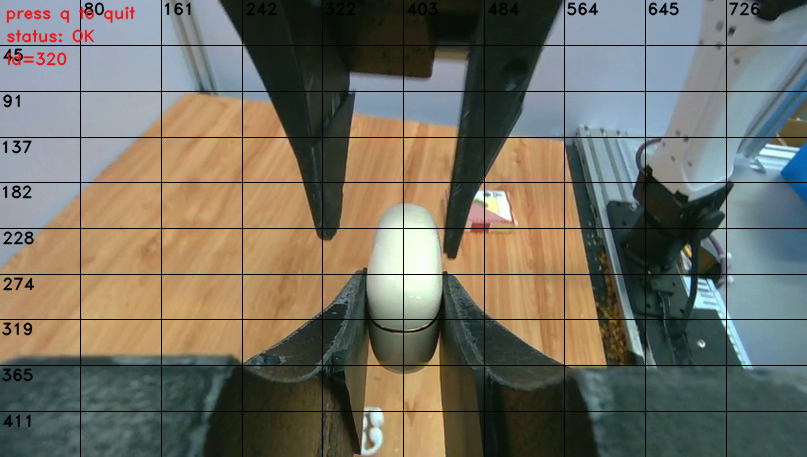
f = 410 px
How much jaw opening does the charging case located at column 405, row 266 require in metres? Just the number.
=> 0.022
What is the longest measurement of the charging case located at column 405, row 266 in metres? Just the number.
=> 0.054
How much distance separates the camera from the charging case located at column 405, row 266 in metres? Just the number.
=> 0.116
